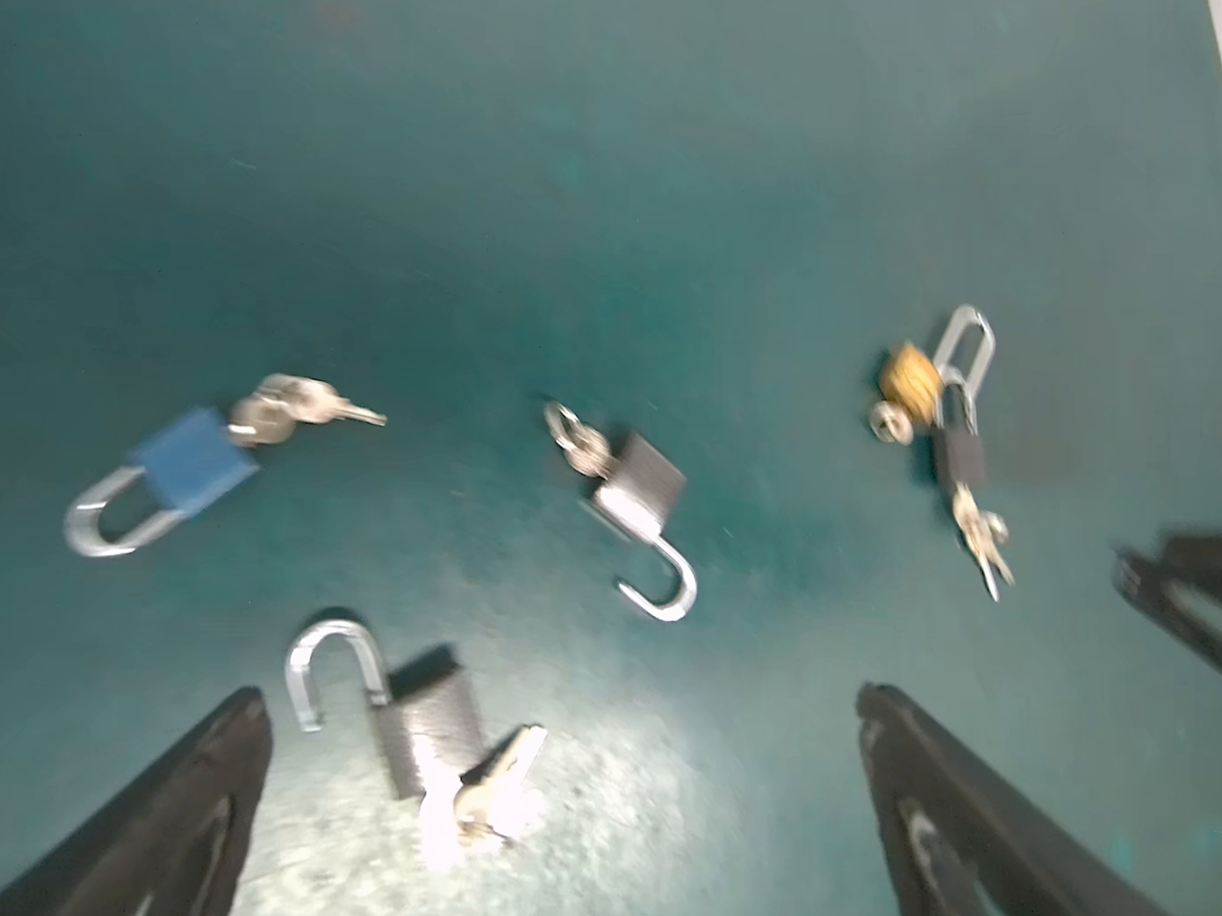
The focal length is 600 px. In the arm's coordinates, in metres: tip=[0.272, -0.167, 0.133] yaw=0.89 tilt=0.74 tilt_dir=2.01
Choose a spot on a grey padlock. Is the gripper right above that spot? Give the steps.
Grey padlock: pixel (429, 724)
Where the gripper would land: (417, 608)
Gap right in the picture ≈ 0.003 m
Gap up in the picture ≈ -0.032 m
Picture right, in the arm's axes = (cos(yaw), sin(yaw)) = (cos(0.89), sin(0.89)) = (0.629, 0.777)
Picture up, in the arm's axes = (-sin(yaw), cos(yaw)) = (-0.777, 0.629)
Move = gap right × picture right + gap up × picture up = 0.003 × (0.629, 0.777) + (-0.032) × (-0.777, 0.629) = (0.027, -0.018) m
Target = tip + move = (0.272, -0.167) + (0.027, -0.018) = (0.299, -0.185) m
Distance to move = √(0.027² + (-0.018)²) = 0.032 m
Lined up (within 0.02 m)? 0.032 ≥ 0.02, so no
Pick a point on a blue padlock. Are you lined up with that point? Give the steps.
Blue padlock: pixel (191, 468)
Where the gripper would land: (417, 608)
Gap right in the picture ≈ -0.071 m
Gap up in the picture ≈ 0.044 m
Picture right, in the arm's axes = (cos(yaw), sin(yaw)) = (cos(0.89), sin(0.89)) = (0.629, 0.777)
Picture up, in the arm's axes = (-sin(yaw), cos(yaw)) = (-0.777, 0.629)
Move = gap right × picture right + gap up × picture up = -0.071 × (0.629, 0.777) + 0.044 × (-0.777, 0.629) = (-0.079, -0.027) m
Target = tip + move = (0.272, -0.167) + (-0.079, -0.027) = (0.193, -0.194) m
Distance to move = √((-0.079)² + (-0.027)²) = 0.083 m
Lined up (within 0.02 m)? 0.083 ≥ 0.02, so no
